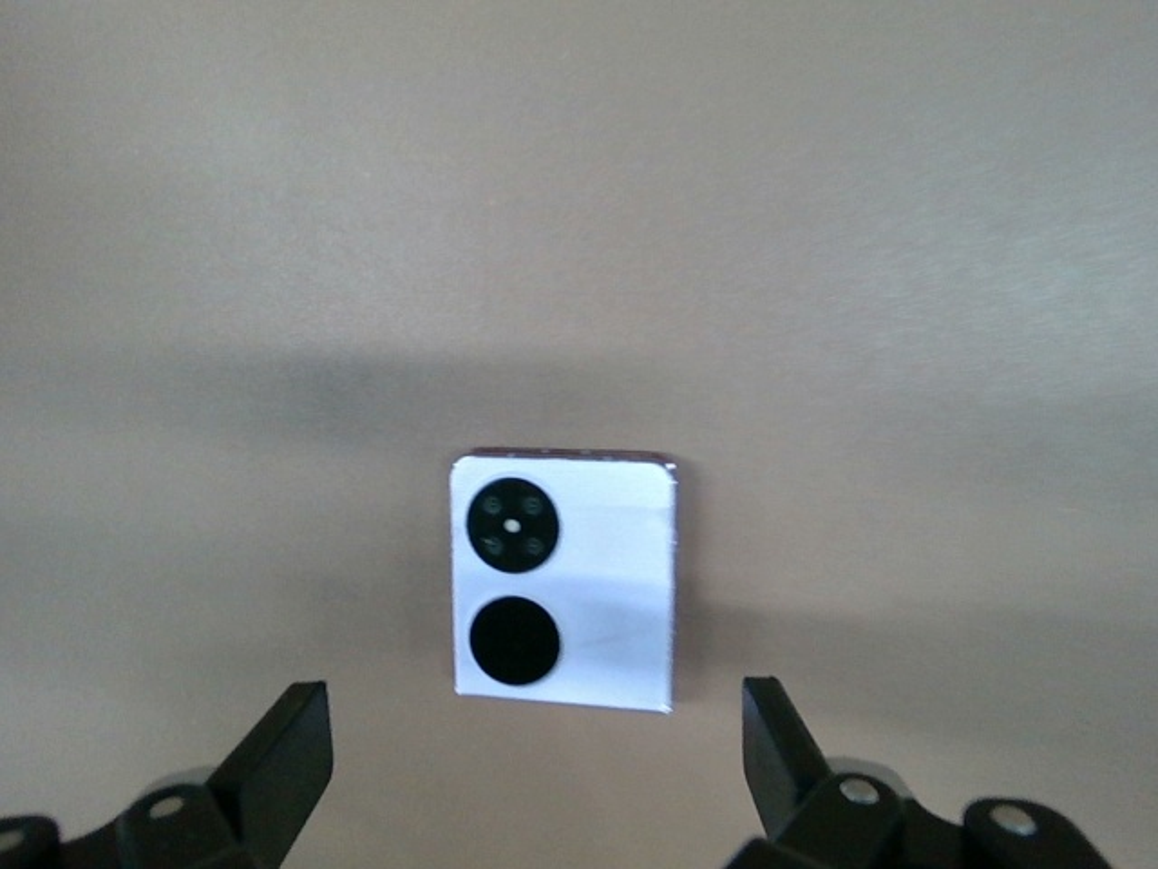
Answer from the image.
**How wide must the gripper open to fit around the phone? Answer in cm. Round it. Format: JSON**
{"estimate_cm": 7}

